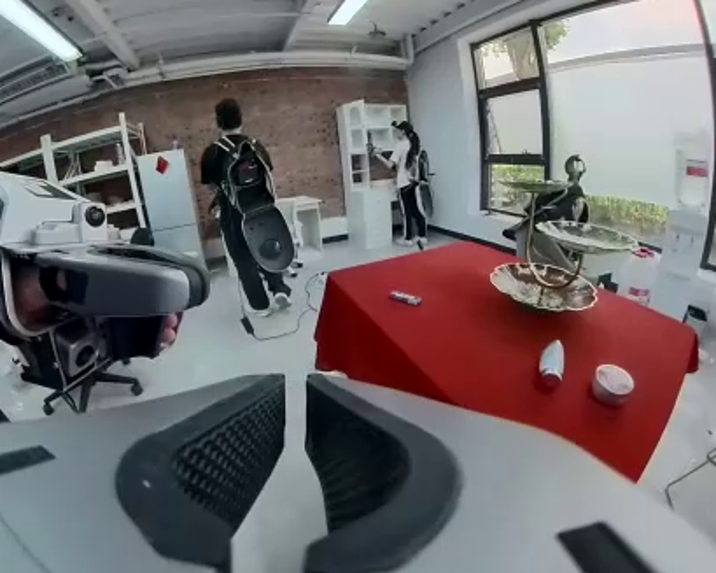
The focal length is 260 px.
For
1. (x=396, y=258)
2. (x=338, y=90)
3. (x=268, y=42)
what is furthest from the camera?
(x=338, y=90)

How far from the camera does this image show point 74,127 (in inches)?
67.05

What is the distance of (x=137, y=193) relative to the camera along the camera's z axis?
6.602ft

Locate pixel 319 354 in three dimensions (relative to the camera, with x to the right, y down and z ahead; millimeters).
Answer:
(-124, 233, 891)

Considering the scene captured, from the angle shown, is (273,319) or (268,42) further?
(268,42)

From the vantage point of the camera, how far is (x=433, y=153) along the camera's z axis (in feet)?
11.86

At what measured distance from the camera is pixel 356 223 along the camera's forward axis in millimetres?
3604

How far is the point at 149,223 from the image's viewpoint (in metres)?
2.27

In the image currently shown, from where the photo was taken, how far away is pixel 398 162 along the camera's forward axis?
322.2 centimetres

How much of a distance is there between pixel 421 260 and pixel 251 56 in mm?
3162

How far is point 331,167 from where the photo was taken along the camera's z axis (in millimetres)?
3509

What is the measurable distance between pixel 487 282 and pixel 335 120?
3.50 meters

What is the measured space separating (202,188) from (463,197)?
11.392ft

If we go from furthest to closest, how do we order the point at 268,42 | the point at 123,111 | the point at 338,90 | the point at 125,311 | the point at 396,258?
the point at 338,90, the point at 268,42, the point at 123,111, the point at 396,258, the point at 125,311

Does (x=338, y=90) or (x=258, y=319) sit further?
(x=338, y=90)

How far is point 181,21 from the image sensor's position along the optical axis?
1420 millimetres

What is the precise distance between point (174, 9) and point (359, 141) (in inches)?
107.18

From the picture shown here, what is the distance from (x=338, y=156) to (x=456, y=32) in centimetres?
229.8

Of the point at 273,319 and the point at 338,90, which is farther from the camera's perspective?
the point at 338,90

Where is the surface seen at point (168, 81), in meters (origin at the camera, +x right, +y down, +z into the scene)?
(-2.232, -2.523, 2.106)

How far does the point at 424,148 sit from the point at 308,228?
2.20 meters

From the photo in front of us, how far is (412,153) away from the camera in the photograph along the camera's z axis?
10.253 feet

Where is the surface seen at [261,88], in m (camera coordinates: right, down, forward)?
(-1.148, -2.569, 2.687)
